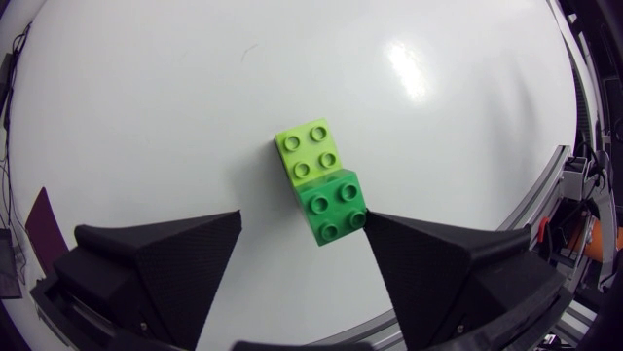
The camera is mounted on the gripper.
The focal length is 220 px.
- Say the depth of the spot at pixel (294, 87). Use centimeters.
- 18.0 cm, roughly.
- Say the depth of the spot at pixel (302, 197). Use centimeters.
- 10.6 cm, roughly.
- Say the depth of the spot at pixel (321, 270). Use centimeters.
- 19.4 cm, roughly.
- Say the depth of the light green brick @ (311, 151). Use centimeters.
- 12.5 cm, roughly.
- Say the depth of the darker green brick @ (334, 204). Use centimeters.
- 10.8 cm, roughly.
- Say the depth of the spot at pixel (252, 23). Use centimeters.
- 17.4 cm, roughly.
